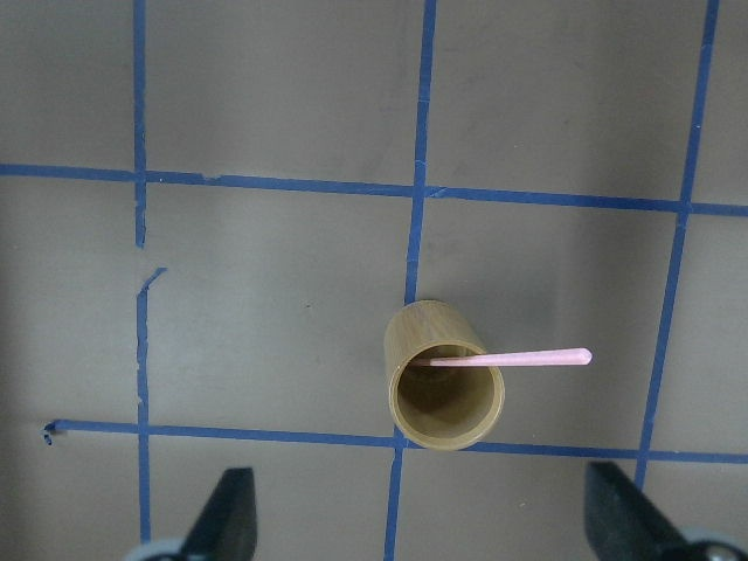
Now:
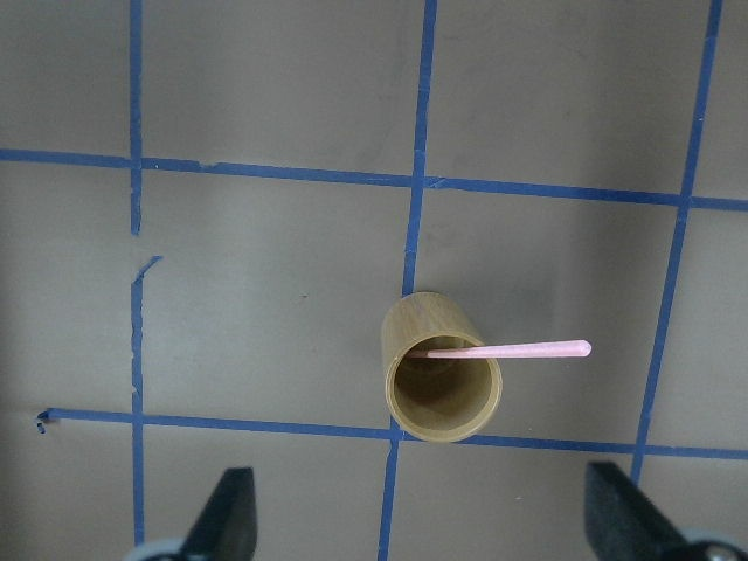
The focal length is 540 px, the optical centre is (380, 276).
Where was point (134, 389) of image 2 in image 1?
[140, 400]
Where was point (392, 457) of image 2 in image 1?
[396, 465]
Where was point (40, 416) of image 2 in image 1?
[47, 428]
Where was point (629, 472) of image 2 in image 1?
[632, 477]
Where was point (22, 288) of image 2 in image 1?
[29, 300]
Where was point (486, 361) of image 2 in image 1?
[488, 369]
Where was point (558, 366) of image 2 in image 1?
[560, 372]
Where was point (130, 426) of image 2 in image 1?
[136, 436]
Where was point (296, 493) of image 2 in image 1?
[301, 502]
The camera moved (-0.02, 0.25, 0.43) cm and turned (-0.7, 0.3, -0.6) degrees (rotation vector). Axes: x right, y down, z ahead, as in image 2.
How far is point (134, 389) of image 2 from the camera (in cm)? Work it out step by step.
In image 1: (140, 400)
Lens distortion: small
Without the rotation = (140, 400) rotated by (0.7, -0.3, 0.6) degrees = (136, 391)
Disparity in x = 136 - 134 = 2 px, too small to triangulate
Depth by eye ≈ 50.9 cm
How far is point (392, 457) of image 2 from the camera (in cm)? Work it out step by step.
In image 1: (396, 465)
Lens distortion: small
Without the rotation = (396, 465) rotated by (0.7, -0.3, 0.6) degrees = (391, 458)
Disparity in x = 391 - 392 = -1 px, too small to triangulate
Depth by eye ≈ 52.4 cm
